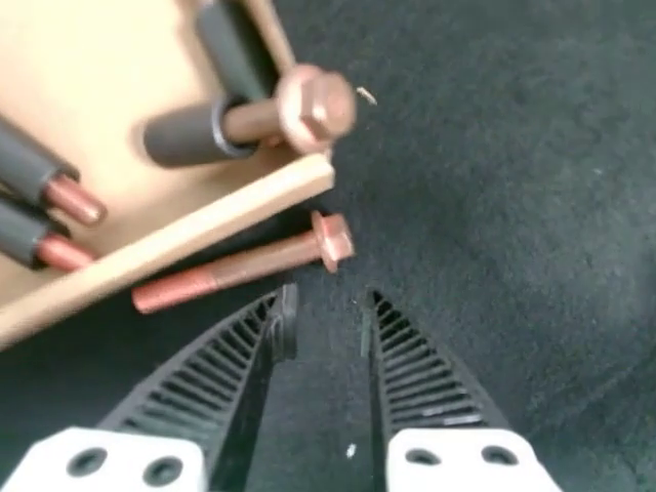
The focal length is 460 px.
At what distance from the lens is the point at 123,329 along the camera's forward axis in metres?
0.16

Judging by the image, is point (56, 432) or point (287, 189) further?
point (56, 432)

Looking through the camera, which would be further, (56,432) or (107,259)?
(56,432)

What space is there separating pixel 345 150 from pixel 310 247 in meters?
0.04

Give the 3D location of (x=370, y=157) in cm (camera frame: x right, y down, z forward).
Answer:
(1.4, -2.9, 15.4)

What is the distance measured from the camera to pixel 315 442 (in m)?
0.15

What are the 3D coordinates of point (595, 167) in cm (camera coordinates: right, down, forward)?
(8.7, -2.5, 15.1)

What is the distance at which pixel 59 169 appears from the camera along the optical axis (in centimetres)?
15.1

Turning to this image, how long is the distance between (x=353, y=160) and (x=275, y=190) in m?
0.05

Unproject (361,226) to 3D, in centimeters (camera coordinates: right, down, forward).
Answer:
(1.1, -0.7, 15.4)

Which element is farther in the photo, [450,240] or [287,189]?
[450,240]

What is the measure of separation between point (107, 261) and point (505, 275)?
11.9 centimetres

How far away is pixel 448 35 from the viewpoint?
0.15 m

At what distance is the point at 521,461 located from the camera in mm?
74

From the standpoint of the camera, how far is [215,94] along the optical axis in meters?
0.15

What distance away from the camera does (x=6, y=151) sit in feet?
0.48

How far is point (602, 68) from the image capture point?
0.15 metres

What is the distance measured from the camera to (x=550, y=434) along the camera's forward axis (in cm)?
15.3

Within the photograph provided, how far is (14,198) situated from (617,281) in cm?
19.8

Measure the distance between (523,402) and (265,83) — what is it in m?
0.13

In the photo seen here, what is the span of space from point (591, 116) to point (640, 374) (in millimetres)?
86
